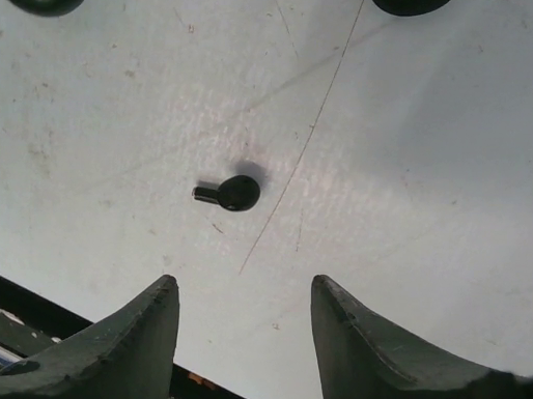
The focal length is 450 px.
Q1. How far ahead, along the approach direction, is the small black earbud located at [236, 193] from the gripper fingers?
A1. 0.044 metres.

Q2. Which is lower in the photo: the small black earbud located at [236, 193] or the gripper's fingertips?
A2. The gripper's fingertips.

